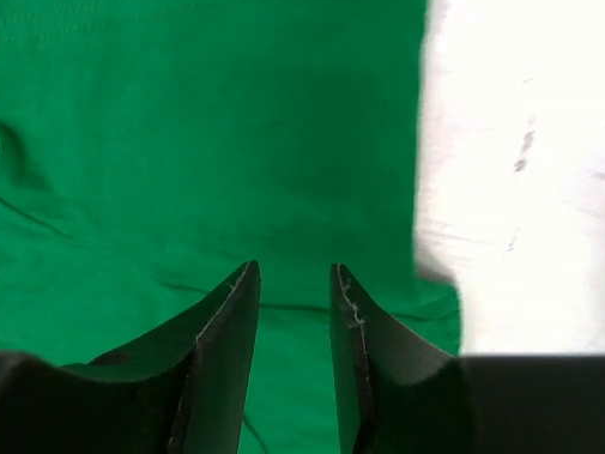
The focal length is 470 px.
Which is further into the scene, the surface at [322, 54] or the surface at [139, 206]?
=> the surface at [139, 206]
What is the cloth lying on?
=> A whitish surface with dark marks
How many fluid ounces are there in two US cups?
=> Two US cups hold 16 US fluid ounces.
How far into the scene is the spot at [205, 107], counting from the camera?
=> 17.6 centimeters
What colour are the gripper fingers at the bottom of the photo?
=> Black
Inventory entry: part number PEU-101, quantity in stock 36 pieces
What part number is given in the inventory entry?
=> PEU-101
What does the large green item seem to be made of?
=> Fabric
